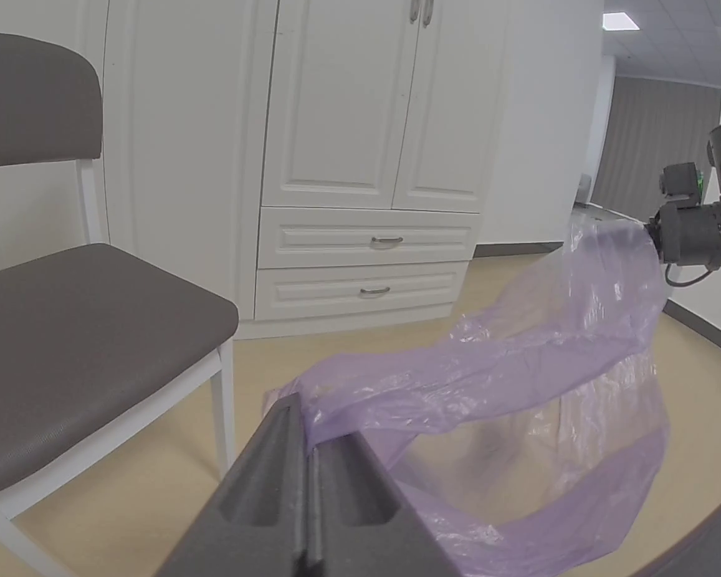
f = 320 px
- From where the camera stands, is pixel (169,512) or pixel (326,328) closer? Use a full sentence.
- Out of pixel (169,512) and pixel (326,328), closest to the camera is pixel (169,512).
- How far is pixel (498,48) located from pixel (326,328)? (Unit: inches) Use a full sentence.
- As the crow flies, pixel (498,48) to pixel (326,328) is 43.4 in.
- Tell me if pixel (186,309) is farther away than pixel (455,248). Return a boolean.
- False
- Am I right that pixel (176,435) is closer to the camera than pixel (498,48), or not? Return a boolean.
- True
